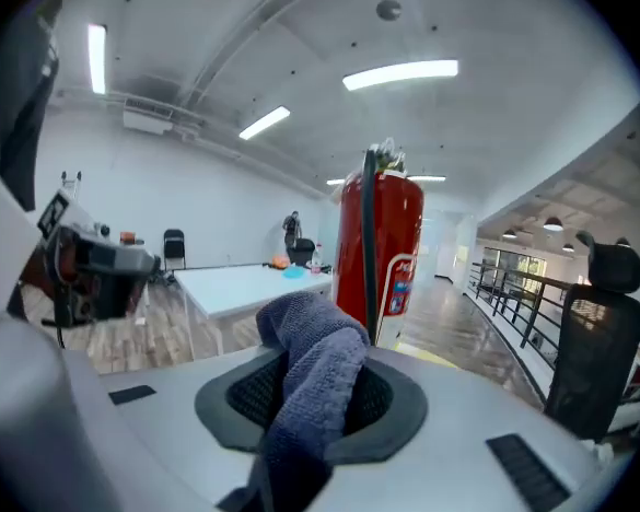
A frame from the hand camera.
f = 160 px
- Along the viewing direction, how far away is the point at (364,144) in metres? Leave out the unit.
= 4.02
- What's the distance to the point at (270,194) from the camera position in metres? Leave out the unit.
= 4.72
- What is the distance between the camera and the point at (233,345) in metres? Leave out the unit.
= 0.55
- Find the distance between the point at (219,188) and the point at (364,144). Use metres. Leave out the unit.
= 3.99
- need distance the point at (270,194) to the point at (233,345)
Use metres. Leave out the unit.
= 4.86
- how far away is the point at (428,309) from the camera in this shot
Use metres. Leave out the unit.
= 2.79
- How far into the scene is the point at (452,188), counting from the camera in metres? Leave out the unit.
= 4.00
